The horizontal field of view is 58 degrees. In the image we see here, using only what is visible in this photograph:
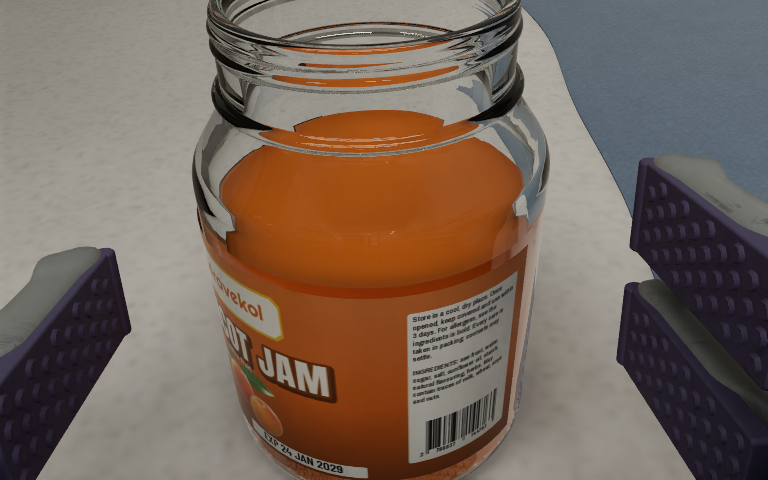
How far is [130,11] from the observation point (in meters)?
0.444

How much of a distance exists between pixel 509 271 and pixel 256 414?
0.215 ft

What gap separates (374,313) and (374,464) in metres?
0.042

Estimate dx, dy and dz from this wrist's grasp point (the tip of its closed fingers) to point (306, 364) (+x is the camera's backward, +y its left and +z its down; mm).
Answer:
(-1, 13, 13)

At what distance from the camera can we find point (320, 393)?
134 mm

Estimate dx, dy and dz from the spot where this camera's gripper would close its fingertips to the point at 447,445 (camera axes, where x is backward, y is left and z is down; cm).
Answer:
(-1.6, -1.5, 3.2)

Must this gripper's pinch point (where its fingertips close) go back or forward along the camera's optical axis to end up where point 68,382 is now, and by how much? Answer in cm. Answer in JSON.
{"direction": "back", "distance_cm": 1.8}

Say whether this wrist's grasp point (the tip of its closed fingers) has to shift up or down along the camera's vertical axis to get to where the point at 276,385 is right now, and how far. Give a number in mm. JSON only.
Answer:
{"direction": "down", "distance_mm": 18}

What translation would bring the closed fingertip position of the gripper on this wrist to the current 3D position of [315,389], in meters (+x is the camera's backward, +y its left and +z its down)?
(-0.004, 0.012, 0.018)

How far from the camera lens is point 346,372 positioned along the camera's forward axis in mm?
129

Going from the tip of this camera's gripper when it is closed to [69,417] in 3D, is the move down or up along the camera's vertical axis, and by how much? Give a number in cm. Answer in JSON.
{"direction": "down", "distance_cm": 1.8}

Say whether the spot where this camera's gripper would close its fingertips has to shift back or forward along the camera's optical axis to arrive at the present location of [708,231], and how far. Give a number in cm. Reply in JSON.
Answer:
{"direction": "back", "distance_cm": 2.6}

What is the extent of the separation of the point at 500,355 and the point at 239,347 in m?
0.053

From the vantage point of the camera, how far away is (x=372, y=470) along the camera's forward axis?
0.479 feet

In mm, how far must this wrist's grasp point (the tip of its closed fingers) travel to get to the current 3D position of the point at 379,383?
16

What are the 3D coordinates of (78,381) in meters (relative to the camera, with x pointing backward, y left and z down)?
(-0.116, 0.051, 0.024)

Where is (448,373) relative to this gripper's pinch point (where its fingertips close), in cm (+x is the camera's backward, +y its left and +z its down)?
(-0.3, -1.4, 1.5)

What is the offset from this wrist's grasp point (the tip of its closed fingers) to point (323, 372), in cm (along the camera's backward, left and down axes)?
(0.0, 1.0, 1.4)

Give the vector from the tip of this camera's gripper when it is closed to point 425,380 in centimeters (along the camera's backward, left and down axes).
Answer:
(-0.2, -0.9, 1.6)

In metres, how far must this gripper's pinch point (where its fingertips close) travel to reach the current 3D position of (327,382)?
0.019
